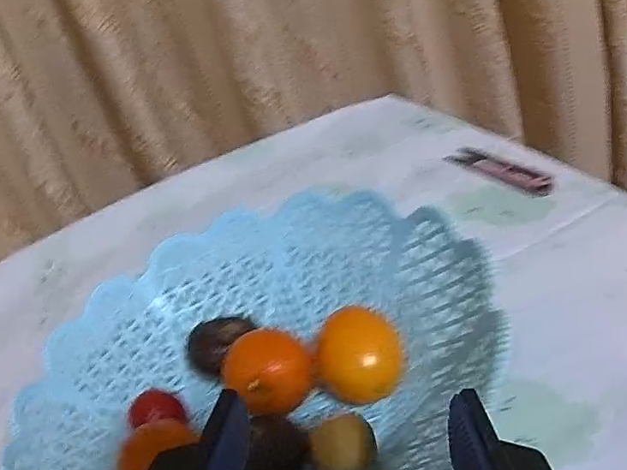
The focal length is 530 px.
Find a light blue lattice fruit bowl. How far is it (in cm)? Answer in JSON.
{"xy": [323, 253], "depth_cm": 27.7}
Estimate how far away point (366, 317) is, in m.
0.22
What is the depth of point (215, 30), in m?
0.62
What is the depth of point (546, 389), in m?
0.20
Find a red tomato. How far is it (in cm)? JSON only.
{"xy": [157, 404], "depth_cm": 22.2}
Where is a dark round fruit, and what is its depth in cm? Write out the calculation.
Location: (209, 342)
Opposite edges: (194, 368), (234, 316)
Apparent span = sqrt((234 - 194)^2 + (368 - 316)^2) = 66 px
True span: about 3.3 cm
Depth = focal length * true span / apparent span = 530 * 3.3 / 66 = 26.5 cm
